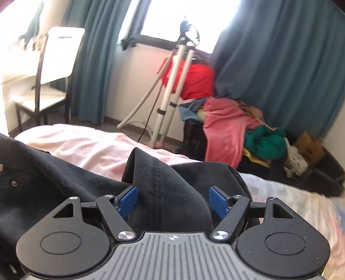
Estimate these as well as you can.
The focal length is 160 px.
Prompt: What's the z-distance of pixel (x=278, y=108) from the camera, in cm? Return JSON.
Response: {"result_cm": 122.3}

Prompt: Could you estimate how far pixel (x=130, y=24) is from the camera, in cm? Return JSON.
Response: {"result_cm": 110.2}

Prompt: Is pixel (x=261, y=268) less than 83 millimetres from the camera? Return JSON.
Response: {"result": true}

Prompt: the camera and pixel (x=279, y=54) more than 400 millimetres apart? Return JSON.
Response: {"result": true}

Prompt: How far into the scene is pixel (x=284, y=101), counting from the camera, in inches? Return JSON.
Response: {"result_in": 46.7}

